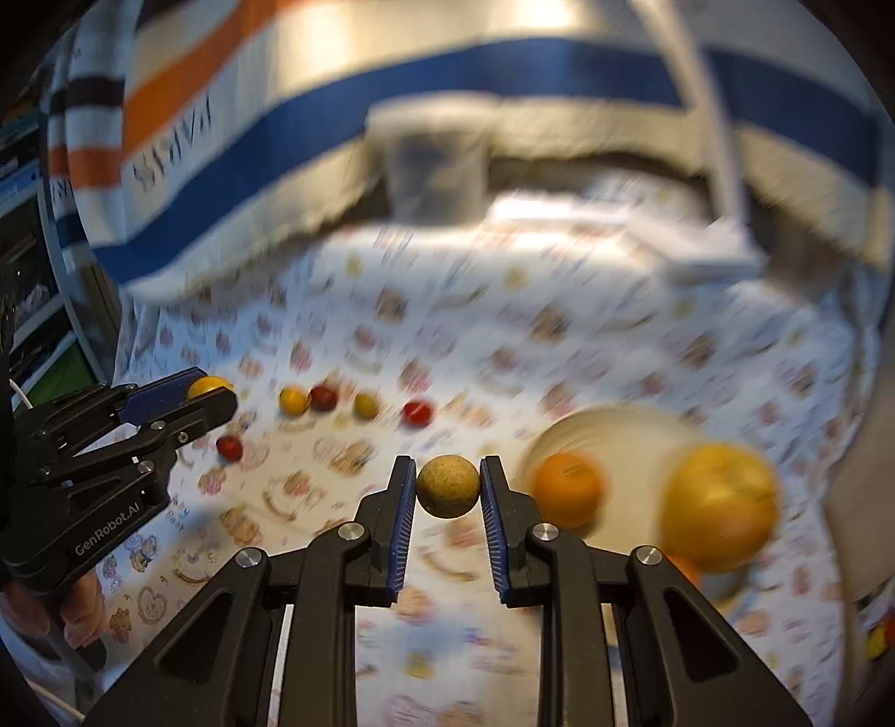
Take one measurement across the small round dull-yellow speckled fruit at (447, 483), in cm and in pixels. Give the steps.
True size ≈ 2.3 cm
Edge pixels: (445, 518), (450, 454)
Apparent size = √((450 − 445)² + (518 − 454)²) = 64 px
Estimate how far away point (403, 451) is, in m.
0.269
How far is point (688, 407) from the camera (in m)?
0.254
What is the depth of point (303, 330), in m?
0.333
